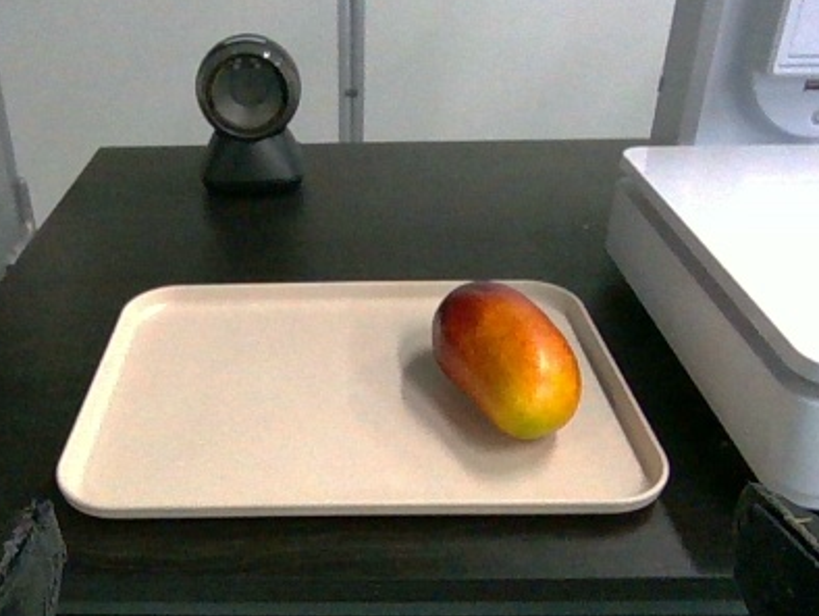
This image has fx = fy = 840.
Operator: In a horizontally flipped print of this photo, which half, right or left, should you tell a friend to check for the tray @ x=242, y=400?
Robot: Right
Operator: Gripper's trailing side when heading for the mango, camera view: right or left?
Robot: Left
